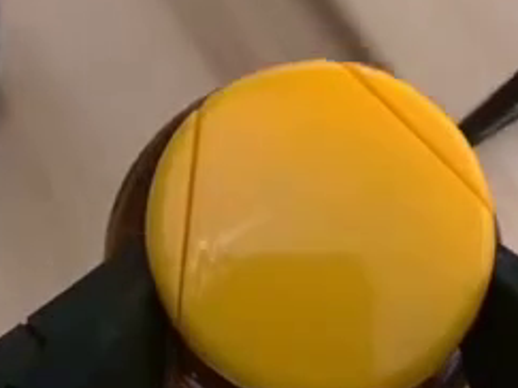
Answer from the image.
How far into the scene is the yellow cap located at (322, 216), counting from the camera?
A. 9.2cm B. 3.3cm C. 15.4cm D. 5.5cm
A. 9.2cm
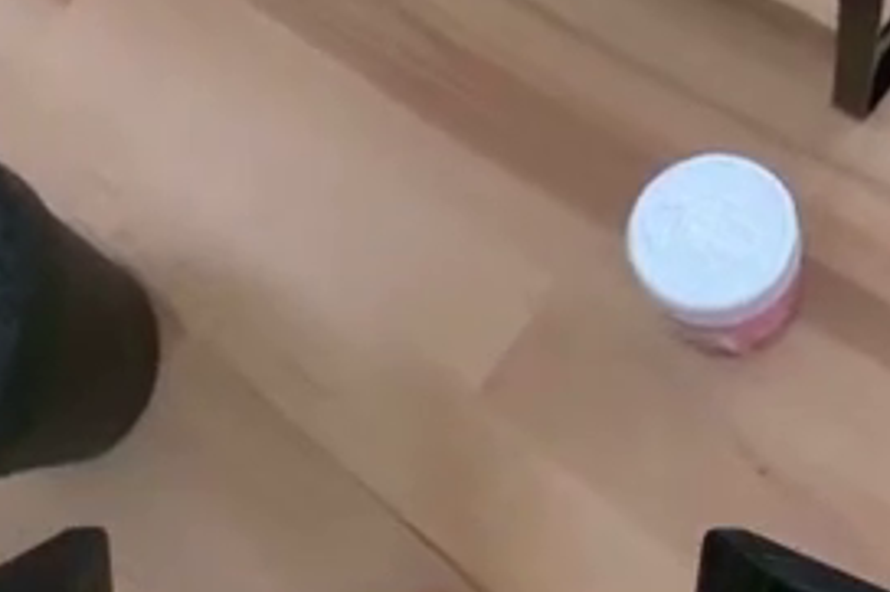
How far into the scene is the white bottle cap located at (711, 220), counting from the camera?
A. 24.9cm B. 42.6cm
A. 24.9cm
